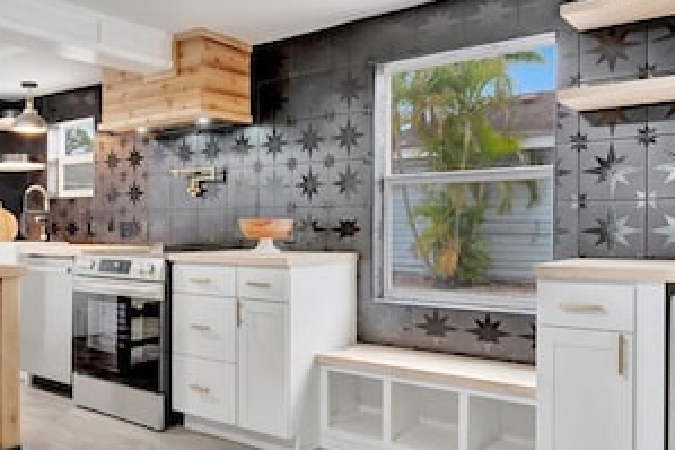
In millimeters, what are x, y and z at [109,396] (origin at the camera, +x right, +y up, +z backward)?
(-1354, -1010, -3772)

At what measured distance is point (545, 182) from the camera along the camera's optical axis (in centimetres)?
326

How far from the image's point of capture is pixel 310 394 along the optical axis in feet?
11.0

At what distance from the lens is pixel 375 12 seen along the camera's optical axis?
3601 mm

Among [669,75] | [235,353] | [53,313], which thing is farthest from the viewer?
[53,313]

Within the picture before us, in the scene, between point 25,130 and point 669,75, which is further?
point 25,130

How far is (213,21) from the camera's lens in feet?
12.0

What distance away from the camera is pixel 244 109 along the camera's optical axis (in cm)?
407

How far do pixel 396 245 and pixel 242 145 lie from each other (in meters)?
1.21

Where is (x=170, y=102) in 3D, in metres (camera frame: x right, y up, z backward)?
(-1.03, 0.75, -3.95)

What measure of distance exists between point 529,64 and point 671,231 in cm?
101

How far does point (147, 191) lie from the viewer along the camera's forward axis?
472cm

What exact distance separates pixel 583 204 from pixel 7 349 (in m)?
2.61

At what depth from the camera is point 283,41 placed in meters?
4.05

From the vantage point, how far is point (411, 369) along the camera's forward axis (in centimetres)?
305

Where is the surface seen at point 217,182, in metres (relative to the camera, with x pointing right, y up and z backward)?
(-0.81, 0.29, -4.32)

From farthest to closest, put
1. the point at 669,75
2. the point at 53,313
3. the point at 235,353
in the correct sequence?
1. the point at 53,313
2. the point at 235,353
3. the point at 669,75

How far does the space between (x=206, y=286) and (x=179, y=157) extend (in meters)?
1.39

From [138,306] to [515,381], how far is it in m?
2.04

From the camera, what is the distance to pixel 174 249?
4239 millimetres

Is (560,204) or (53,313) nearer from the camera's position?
(560,204)

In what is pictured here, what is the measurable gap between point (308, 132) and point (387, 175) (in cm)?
57
